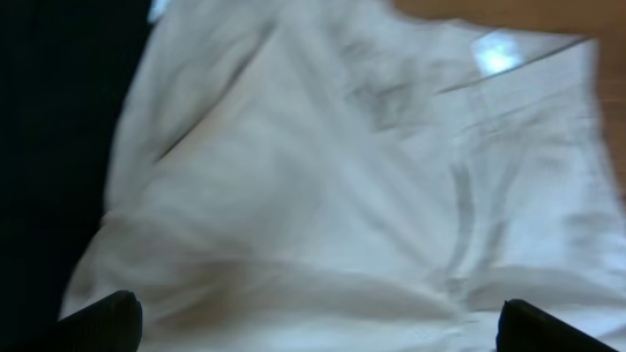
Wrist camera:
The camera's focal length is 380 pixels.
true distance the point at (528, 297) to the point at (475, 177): 12.5 cm
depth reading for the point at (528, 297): 34.9 cm
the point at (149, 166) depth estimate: 29.1 cm
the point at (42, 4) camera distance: 28.9 cm
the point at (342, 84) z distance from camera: 35.5 cm
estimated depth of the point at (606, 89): 41.5 cm
